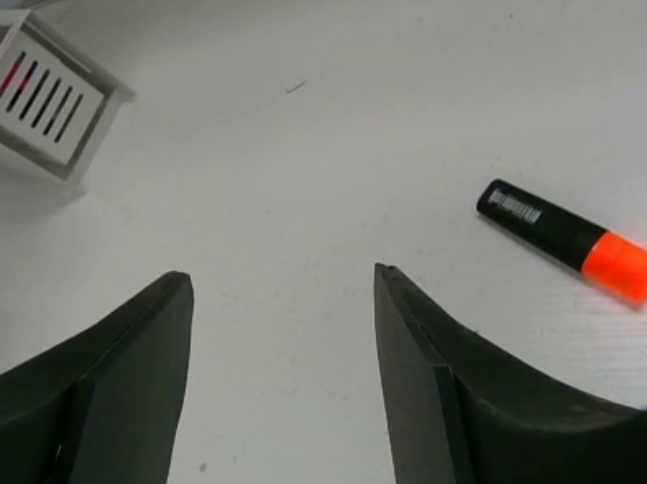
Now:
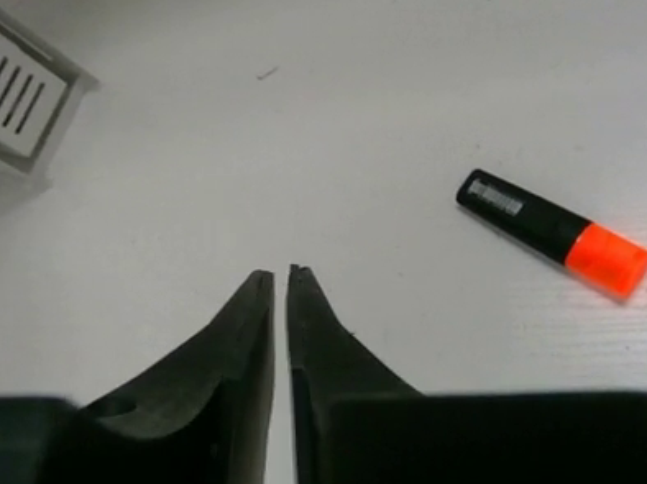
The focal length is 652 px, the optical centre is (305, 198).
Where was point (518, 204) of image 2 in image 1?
[536, 212]
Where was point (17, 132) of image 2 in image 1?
[56, 140]
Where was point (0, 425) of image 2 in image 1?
on the gripper
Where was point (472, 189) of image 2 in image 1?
[492, 198]
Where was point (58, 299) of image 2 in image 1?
[91, 300]
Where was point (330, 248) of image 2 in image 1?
[354, 254]
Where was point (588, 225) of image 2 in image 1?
[604, 234]
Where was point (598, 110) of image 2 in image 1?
[616, 124]
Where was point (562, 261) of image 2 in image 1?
[579, 268]
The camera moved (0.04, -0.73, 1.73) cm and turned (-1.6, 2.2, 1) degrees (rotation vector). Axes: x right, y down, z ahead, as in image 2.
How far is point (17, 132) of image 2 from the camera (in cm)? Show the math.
Same point in image 1: (56, 140)
Lens distortion: small
Corrected for the turn = (56, 140) rotated by (1.6, -2.2, -1) degrees = (25, 125)
Disparity in x = 25 - 17 = 8 px, too small to triangulate
Depth ~ 54.4 cm
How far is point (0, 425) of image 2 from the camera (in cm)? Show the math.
Same point in image 1: it moves with the camera, so can't triangulate
Depth ~ 3.3 cm
